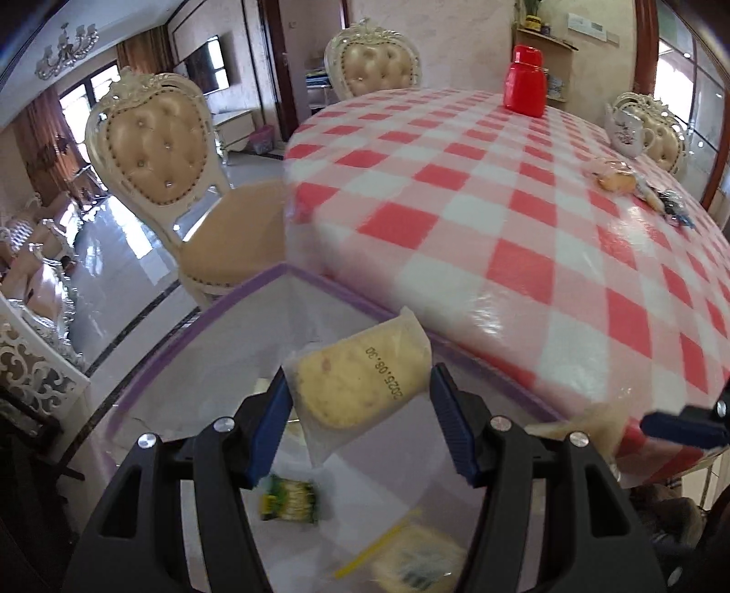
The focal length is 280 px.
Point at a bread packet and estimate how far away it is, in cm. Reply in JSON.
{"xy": [348, 386], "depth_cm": 11.2}
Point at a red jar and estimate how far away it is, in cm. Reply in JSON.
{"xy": [525, 85], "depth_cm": 52.8}
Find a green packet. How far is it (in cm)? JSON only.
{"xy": [287, 499], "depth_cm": 19.4}
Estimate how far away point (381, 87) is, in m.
1.077
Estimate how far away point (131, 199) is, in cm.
54.3
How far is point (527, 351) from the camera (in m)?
0.153
